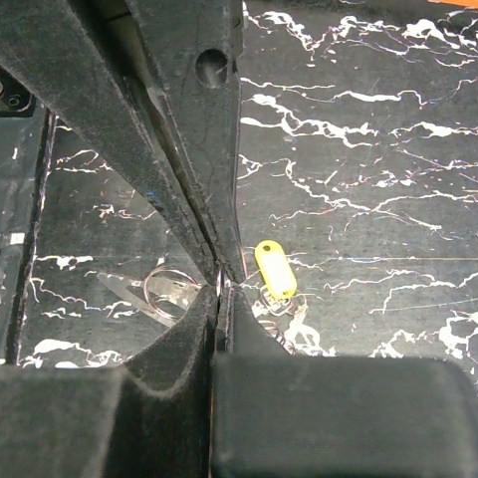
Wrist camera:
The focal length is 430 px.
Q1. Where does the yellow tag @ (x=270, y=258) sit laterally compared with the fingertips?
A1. 3.0 cm to the right

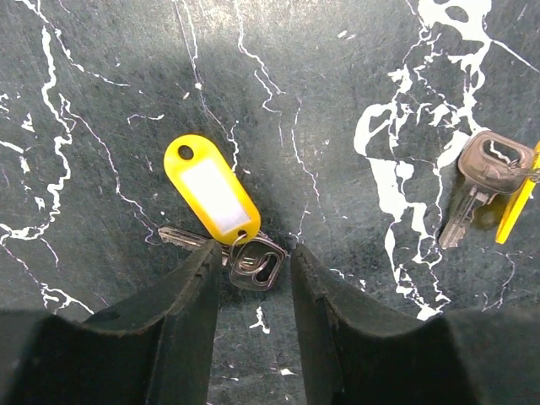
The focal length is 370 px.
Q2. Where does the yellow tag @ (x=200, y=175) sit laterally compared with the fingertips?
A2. 2.0 cm to the left

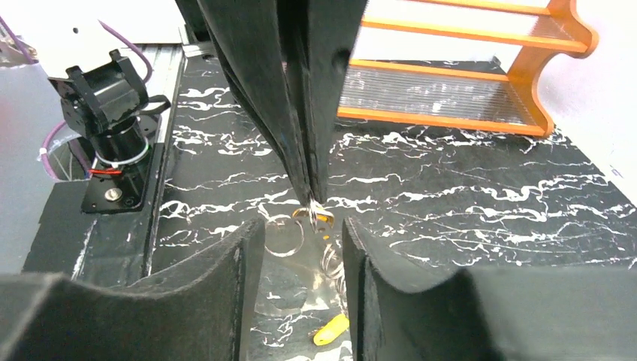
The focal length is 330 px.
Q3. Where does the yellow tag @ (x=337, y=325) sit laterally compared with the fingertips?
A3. 2.7 cm to the right

